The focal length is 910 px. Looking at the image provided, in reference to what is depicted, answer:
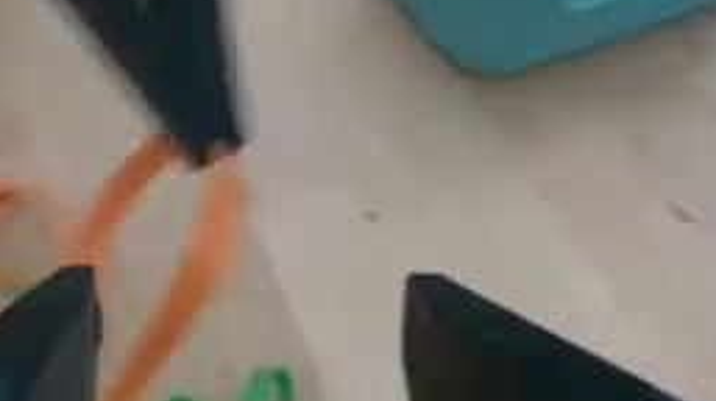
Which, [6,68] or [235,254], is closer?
[235,254]

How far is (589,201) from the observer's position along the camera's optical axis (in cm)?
31.8

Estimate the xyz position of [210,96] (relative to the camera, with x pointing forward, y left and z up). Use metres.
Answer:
(0.138, 0.023, 0.016)

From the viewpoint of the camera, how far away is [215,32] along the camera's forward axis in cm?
13.8

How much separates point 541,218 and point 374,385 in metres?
0.084

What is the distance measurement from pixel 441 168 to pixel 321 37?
0.235ft

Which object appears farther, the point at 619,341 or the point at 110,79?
the point at 110,79

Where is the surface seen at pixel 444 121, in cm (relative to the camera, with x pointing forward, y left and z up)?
(33.0, -2.9, 2.8)

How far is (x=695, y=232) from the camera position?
1.039 feet

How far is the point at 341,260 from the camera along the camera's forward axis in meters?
0.292

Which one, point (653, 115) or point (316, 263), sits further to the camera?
point (653, 115)

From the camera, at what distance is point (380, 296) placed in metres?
0.286

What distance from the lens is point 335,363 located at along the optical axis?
272mm

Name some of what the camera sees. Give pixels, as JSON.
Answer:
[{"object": "orange band", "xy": [176, 299]}]

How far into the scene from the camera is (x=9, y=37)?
0.327 metres

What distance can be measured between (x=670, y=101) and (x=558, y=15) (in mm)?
61

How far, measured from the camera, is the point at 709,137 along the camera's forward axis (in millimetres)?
342
